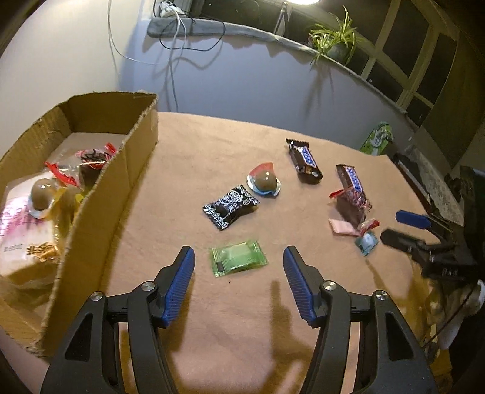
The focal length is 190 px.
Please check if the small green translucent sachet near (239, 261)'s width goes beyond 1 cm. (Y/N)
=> Y.
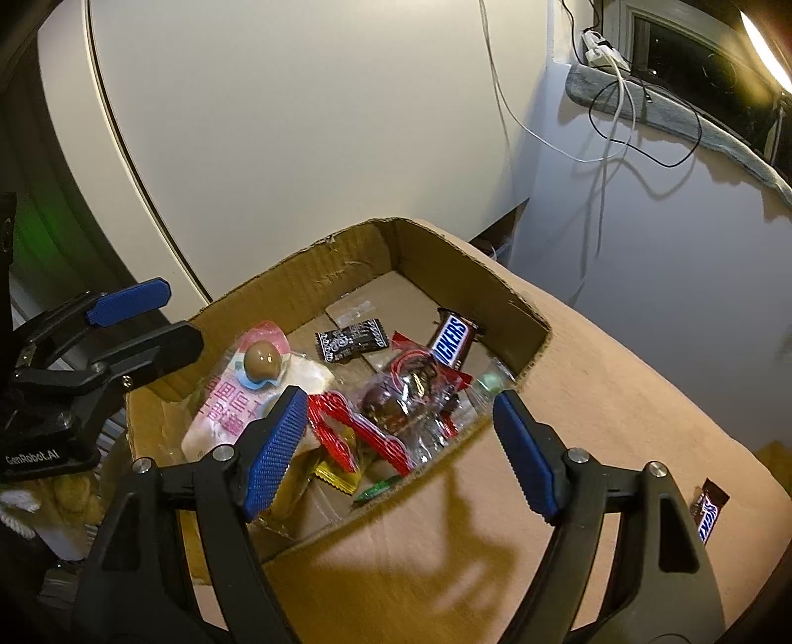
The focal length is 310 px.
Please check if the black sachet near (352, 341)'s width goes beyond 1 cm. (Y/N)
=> Y.
